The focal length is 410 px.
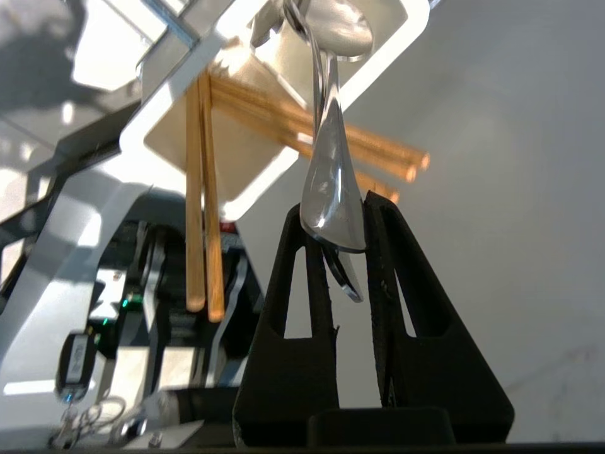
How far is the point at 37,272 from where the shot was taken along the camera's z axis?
0.606m

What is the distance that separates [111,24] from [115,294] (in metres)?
0.449

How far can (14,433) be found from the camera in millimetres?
723

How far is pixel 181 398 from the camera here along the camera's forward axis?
0.432 metres

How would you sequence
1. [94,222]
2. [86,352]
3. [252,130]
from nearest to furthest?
[252,130]
[86,352]
[94,222]

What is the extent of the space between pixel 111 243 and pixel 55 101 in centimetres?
29.8

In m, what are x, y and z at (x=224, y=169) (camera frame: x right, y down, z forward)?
(-0.045, -0.032, 0.235)

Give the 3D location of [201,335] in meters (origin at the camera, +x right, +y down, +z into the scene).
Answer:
(-0.200, 0.214, 0.809)

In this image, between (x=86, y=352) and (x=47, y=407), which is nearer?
(x=86, y=352)

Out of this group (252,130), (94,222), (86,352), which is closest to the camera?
(252,130)

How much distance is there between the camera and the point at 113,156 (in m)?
0.569

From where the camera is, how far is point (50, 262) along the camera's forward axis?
60.1 cm

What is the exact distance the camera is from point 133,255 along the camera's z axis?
691 mm

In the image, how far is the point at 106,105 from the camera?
758mm

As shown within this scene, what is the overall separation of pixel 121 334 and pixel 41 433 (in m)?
0.222

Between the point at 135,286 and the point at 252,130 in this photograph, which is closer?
the point at 252,130

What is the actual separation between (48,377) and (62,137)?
428 millimetres

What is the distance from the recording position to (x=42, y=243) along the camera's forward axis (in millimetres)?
593

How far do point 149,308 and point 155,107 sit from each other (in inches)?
24.12

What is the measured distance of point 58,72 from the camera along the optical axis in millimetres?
701

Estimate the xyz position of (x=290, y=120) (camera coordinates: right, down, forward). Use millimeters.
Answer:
(-7, -58, 222)

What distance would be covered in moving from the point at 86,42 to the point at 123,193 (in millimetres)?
291

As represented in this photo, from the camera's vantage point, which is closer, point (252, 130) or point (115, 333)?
point (252, 130)
